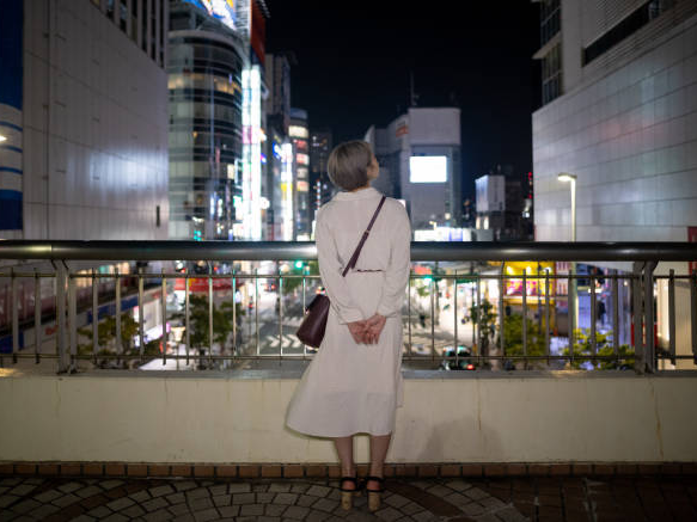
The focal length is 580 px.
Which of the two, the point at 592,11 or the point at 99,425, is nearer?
the point at 99,425

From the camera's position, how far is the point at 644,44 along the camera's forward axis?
28268 mm

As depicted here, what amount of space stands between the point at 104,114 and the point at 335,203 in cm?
3863

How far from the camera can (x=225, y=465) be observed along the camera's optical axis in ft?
13.5

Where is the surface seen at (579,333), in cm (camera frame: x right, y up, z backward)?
(761, -240, -1918)

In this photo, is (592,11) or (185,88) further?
(185,88)

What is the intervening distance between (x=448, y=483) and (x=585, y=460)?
1001 millimetres

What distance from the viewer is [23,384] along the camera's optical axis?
4265 millimetres

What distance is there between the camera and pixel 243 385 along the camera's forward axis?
166 inches

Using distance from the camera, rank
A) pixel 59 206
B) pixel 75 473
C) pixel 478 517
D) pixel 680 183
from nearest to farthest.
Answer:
pixel 478 517, pixel 75 473, pixel 680 183, pixel 59 206

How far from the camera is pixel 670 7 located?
26.0 metres

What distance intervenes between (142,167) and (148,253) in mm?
43984

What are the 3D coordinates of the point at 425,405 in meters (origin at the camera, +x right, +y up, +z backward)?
(0.55, -1.03, -4.17)

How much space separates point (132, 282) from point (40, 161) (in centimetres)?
1121

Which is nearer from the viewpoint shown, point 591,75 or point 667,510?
point 667,510

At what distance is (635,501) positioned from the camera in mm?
3627

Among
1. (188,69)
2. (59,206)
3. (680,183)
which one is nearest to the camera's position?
(680,183)

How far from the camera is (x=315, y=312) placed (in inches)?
139

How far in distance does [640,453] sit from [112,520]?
11.5 ft

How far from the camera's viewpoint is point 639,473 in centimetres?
405

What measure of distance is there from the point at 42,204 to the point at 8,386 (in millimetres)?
28582

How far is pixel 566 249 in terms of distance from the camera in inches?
168

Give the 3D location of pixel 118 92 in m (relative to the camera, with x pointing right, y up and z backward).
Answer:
(-15.76, 11.57, -40.05)
